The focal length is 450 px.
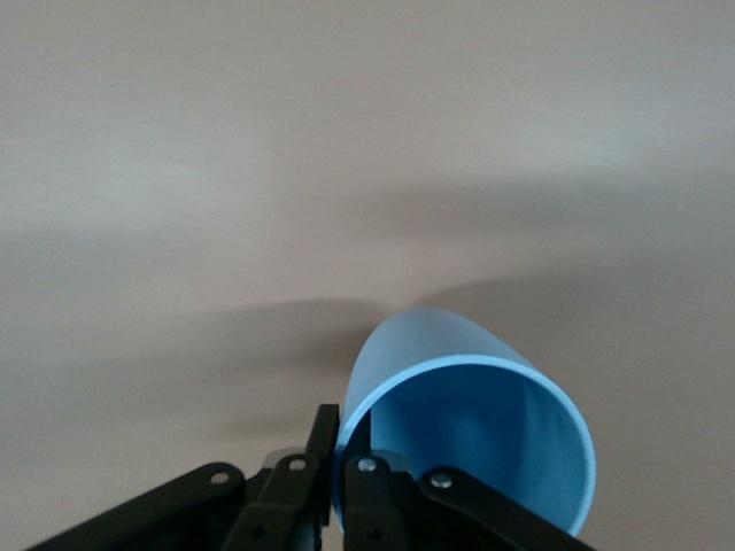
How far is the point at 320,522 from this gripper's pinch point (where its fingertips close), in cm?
3.6

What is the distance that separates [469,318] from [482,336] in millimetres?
89

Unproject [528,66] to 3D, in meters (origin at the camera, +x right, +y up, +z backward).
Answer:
(0.087, 0.118, -0.243)

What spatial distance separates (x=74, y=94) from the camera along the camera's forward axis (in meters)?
0.228

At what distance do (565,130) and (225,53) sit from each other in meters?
0.191

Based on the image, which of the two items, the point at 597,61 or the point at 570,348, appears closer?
the point at 597,61

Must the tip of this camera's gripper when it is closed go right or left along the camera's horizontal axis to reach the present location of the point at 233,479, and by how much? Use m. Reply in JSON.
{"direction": "left", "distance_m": 0.025}

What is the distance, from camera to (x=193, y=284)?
0.252m

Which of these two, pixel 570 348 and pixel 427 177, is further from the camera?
pixel 570 348

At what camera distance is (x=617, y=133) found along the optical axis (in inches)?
10.03

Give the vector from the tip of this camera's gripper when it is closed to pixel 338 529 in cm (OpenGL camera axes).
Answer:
(-1.1, -10.3, -12.8)

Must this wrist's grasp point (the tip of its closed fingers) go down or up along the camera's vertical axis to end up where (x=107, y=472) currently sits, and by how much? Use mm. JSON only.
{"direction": "down", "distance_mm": 55}

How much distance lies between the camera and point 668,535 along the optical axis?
31.3cm

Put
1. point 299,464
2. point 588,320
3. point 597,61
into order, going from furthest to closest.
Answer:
point 588,320
point 597,61
point 299,464

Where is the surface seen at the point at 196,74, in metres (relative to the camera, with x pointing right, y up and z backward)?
(-0.091, 0.108, -0.231)

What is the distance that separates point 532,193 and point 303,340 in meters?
0.159

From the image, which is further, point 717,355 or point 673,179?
point 717,355

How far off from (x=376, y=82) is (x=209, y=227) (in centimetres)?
12.1

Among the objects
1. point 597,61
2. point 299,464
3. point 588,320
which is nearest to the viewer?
point 299,464

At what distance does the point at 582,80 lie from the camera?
24.7 centimetres

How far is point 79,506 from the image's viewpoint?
273mm

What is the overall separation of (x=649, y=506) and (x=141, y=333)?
353mm

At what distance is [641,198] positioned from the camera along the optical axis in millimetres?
264

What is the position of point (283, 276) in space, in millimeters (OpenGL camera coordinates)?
(-50, 3, -255)

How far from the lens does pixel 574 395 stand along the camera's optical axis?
28.6 cm

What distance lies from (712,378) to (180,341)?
33.9cm

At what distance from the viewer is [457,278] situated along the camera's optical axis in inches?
10.39
